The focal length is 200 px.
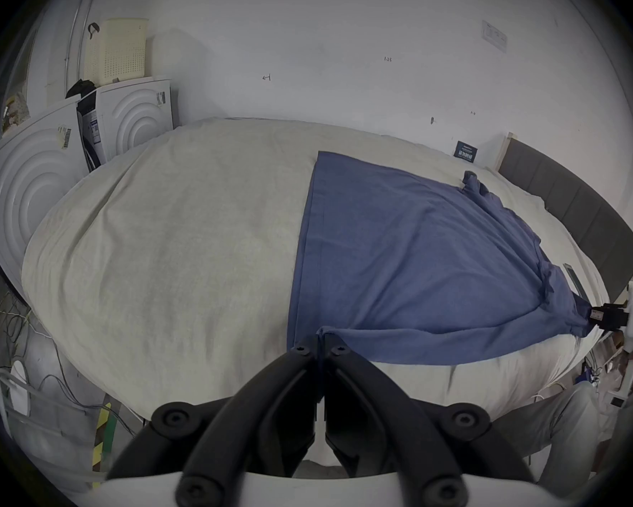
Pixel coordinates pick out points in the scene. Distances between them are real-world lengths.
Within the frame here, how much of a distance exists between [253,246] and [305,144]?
44.5 centimetres

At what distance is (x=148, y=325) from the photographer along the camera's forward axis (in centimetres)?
14.3

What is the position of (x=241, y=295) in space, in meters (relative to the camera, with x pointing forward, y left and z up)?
(0.186, 0.072, -0.041)

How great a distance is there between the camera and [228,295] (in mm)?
183

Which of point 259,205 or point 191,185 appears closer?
point 259,205

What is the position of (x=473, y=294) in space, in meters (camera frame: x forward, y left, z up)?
(0.210, -0.204, -0.055)

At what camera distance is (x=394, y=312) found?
0.190 meters

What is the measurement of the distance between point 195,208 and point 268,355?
245 mm

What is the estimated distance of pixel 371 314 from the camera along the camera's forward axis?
18.7 centimetres

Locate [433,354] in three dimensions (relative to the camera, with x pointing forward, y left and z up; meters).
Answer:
(0.151, -0.106, -0.093)

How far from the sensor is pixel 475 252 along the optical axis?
0.272 meters

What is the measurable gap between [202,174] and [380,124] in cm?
103.5

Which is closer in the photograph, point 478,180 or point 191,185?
point 191,185

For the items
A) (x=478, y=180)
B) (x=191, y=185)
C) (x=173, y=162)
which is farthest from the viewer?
(x=478, y=180)

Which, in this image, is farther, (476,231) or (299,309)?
(476,231)

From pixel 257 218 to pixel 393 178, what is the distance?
1.036ft

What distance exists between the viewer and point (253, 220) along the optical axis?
267 millimetres

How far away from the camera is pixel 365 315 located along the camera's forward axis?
18.5 centimetres

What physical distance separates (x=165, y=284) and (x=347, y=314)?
0.192 m

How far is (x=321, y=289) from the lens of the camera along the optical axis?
203mm

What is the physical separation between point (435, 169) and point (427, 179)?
0.181m

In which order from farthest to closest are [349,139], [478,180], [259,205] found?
1. [349,139]
2. [478,180]
3. [259,205]

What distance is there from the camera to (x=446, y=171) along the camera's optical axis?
1.932ft
